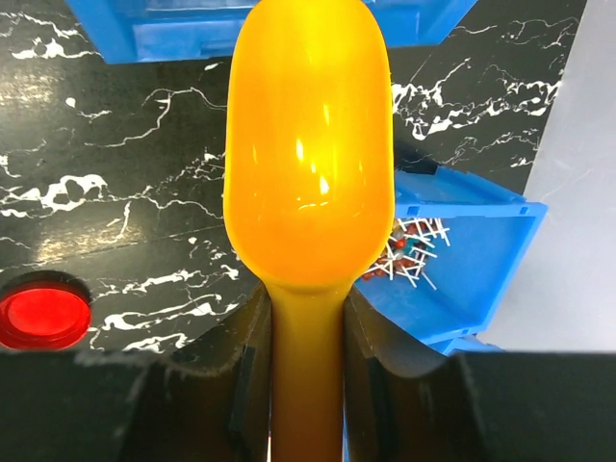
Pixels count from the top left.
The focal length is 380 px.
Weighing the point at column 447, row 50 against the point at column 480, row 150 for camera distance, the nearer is the point at column 447, row 50.
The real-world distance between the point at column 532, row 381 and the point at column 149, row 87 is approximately 29 cm.
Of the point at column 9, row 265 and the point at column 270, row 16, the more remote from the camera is the point at column 9, row 265.
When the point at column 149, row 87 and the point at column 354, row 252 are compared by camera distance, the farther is the point at column 149, row 87.
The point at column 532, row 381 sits 3 cm from the camera.
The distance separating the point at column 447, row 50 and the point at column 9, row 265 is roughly 41 cm.
